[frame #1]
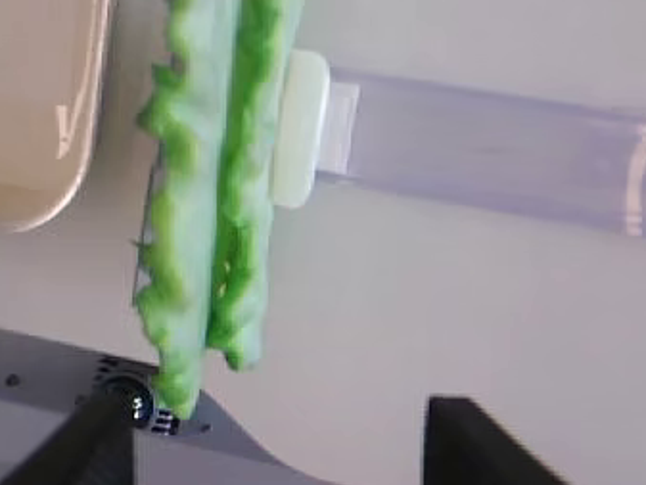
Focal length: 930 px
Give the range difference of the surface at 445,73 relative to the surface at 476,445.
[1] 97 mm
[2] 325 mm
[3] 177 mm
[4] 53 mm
[3]
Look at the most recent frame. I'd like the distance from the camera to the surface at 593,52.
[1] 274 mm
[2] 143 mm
[1]
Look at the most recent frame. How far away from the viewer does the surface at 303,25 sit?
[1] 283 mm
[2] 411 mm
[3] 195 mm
[1]
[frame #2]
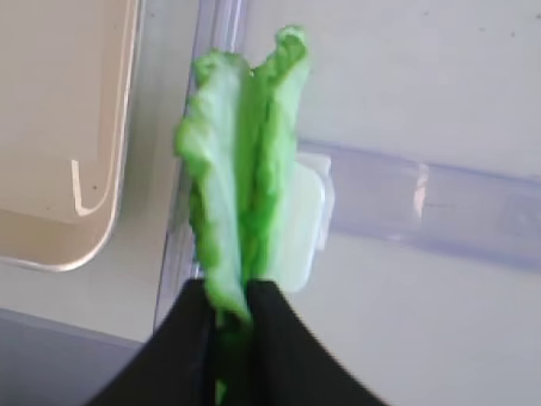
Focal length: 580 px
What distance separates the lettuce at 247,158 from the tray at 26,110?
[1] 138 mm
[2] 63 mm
[1]
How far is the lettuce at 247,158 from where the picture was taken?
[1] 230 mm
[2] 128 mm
[2]
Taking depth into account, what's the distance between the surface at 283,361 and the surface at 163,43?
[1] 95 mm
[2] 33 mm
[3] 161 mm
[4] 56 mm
[3]
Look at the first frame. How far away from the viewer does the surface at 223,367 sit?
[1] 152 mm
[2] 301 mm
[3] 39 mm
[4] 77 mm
[2]
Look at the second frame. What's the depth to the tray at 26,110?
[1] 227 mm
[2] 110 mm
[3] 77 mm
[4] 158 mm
[1]
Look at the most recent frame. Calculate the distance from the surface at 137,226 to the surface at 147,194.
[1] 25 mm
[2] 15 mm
[2]
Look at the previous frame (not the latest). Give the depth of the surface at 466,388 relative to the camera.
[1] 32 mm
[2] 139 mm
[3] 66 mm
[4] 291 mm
[4]
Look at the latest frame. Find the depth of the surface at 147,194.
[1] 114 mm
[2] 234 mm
[2]
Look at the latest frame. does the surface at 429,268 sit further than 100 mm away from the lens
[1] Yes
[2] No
[1]
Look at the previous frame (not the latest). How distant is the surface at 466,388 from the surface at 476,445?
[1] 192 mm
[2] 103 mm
[1]
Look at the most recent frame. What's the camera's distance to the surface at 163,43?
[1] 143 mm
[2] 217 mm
[2]
